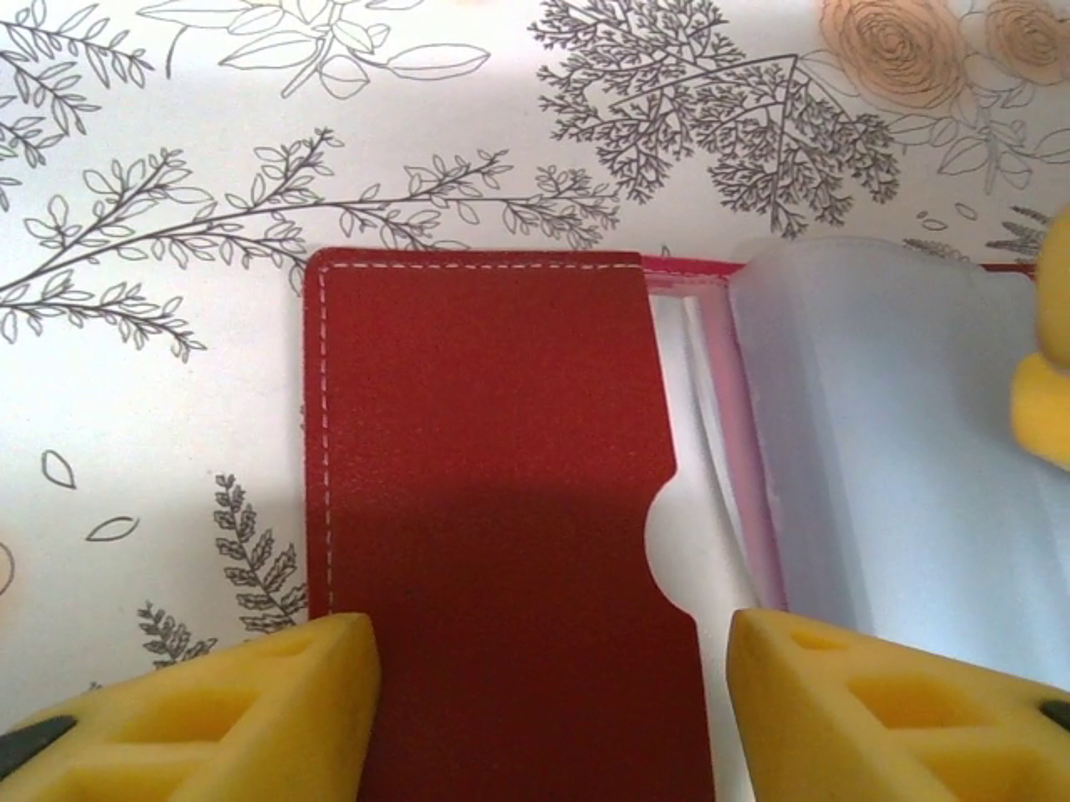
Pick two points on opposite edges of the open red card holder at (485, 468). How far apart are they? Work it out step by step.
Actual size ≈ 5.3 cm
Edge pixels: (308, 532), (644, 521)
Size in the image = √((644 − 308)² + (532 − 521)²) = 336 px
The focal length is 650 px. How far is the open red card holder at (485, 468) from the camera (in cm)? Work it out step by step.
Distance from the camera = focal length × actual size / size in the image = 650 × 5.3 / 336 = 10.3 cm
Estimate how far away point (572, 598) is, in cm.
10.1
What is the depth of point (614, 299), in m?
0.115
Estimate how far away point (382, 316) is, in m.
0.107
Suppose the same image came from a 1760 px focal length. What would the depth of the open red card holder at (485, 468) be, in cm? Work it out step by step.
Distance from the camera = focal length × actual size / size in the image = 1760 × 5.3 / 336 = 27.8 cm
